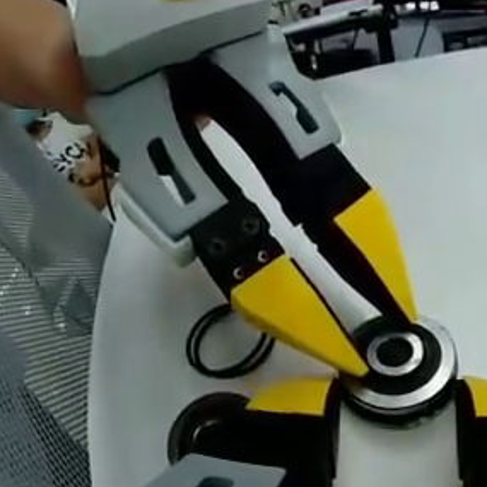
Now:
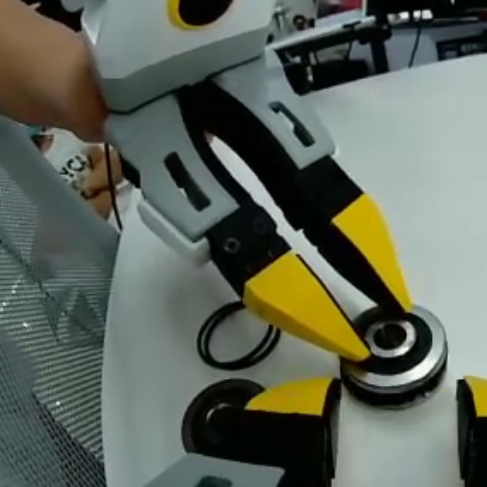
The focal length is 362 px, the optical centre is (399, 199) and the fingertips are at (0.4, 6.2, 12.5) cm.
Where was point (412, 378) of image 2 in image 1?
[418, 399]
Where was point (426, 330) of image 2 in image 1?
[435, 346]
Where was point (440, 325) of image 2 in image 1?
[450, 340]
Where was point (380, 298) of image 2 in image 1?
[384, 306]
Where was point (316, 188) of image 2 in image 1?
[318, 181]
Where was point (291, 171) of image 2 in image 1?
[291, 161]
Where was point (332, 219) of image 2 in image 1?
[334, 218]
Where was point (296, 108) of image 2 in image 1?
[299, 90]
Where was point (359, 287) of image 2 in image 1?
[362, 293]
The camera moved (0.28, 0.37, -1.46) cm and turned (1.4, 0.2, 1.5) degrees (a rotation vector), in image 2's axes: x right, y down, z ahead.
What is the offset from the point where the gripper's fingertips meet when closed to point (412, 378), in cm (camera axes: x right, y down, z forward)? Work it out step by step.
Match in image 1: (418, 399)
Lens distortion: too large to triangulate
Estimated depth ≈ 11.6 cm
Right of the camera ≈ 0.5 cm
Down from the camera ≈ 6.3 cm
Offset = (right, down, depth) − fingertips = (0.5, 6.3, 11.6) − (0.4, 6.2, 12.5) = (0.1, 0.1, -0.9) cm
Between the fingers? yes
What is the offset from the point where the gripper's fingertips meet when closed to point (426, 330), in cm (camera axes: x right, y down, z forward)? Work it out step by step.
Match in image 1: (435, 346)
Lens distortion: too large to triangulate
Estimated depth ≈ 13.3 cm
Right of the camera ≈ 1.0 cm
Down from the camera ≈ 5.1 cm
Offset = (right, down, depth) − fingertips = (1.0, 5.1, 13.3) − (0.4, 6.2, 12.5) = (0.6, -1.1, 0.8) cm
Between the fingers? maybe
